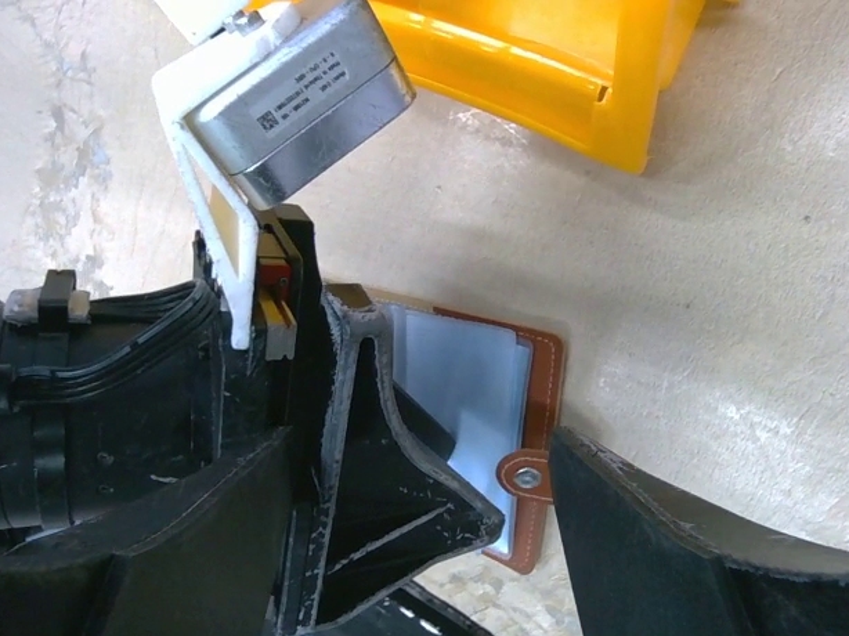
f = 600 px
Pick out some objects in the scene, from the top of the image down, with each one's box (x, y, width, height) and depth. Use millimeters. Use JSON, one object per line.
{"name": "yellow plastic bin", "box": [371, 0, 334, 173], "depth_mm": 158}
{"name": "brown leather notebook", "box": [431, 307, 135, 267], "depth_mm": 226}

